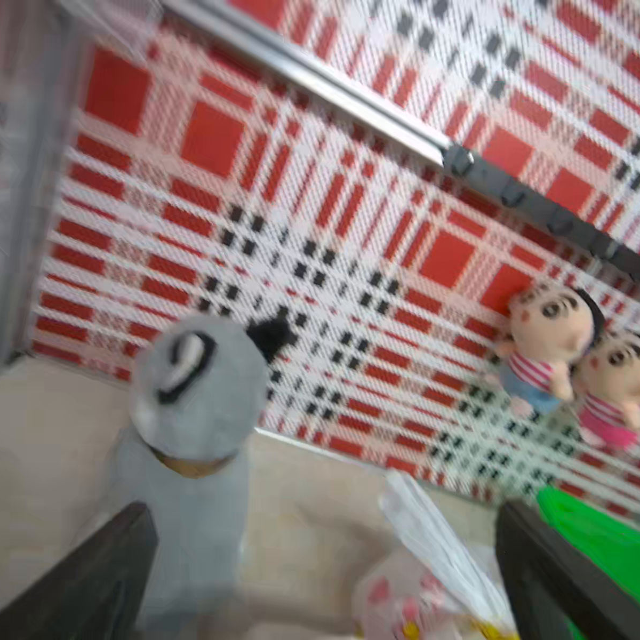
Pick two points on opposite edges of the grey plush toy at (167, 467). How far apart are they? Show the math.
True size ≈ 11.3 cm
Opposite edges: (112, 455), (247, 486)
Apparent size = √((247 − 112)² + (486 − 455)²) = 139 px
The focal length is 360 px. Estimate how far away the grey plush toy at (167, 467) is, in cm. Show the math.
Distance from the camera = focal length × true size / apparent size = 360 × 11.3 / 139 = 29.3 cm
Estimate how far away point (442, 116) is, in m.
0.470
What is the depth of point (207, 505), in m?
0.280
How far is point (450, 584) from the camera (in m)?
0.273
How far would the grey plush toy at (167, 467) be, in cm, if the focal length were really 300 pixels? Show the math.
Distance from the camera = focal length × true size / apparent size = 300 × 11.3 / 139 = 24.4 cm
